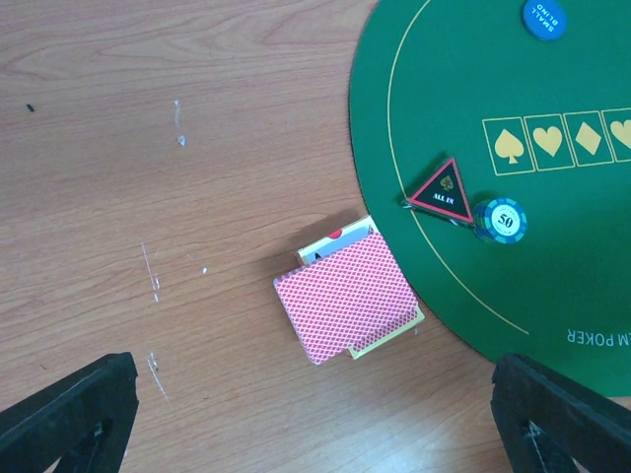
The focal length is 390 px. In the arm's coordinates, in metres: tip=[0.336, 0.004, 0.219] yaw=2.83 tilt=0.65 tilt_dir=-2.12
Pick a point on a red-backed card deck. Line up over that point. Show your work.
Red-backed card deck: pixel (345, 300)
Going straight down, the gripper lands at: (267, 335)
Gap right in the image ~ 0.054 m
Gap up in the image ~ 0.026 m
Image right, in the arm's axes = (cos(yaw), sin(yaw)) = (cos(2.83), sin(2.83)) = (-0.952, 0.307)
Image up, in the arm's axes = (-sin(yaw), cos(yaw)) = (-0.307, -0.952)
Move = gap right * image right + gap up * image up = 0.054 * (-0.952, 0.307) + 0.026 * (-0.307, -0.952) = (-0.059, -0.008) m
New position = tip + move = (0.336, 0.004) + (-0.059, -0.008) = (0.277, -0.004) m
Length of the move = sqrt((-0.059)**2 + (-0.008)**2) = 0.060 m
Lined up before the move (within 0.02 m)? 0.060 >= 0.02, so no
